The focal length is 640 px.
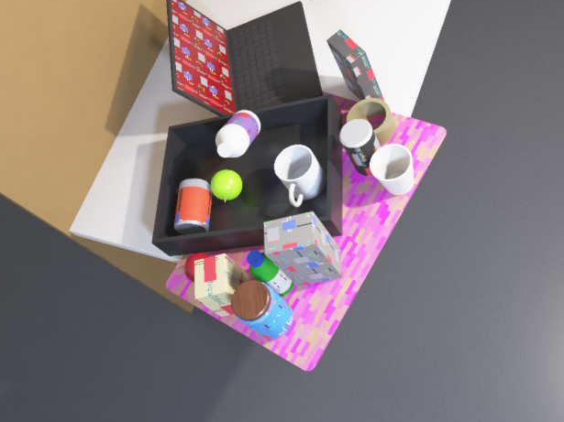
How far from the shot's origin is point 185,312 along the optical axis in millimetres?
2094

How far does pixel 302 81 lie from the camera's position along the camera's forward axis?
148.6 cm

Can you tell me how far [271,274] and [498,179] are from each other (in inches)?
39.24

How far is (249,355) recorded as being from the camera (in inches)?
76.41

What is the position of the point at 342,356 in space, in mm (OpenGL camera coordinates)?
(175, -421, -1832)

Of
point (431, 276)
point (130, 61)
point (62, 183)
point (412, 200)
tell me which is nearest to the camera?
point (62, 183)

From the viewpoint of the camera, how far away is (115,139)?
1.65m

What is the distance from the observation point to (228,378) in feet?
6.34

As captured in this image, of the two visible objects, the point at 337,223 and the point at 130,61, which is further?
the point at 130,61

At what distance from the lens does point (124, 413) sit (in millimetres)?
2012

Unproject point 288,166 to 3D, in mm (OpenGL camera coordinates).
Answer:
(14, 96, -1356)

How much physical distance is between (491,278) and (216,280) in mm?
911

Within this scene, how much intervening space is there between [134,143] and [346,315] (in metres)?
0.79

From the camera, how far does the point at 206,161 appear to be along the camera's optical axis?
1495mm

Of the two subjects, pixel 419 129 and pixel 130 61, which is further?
pixel 130 61

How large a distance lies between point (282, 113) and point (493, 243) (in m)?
0.79

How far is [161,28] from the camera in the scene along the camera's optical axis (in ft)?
5.66
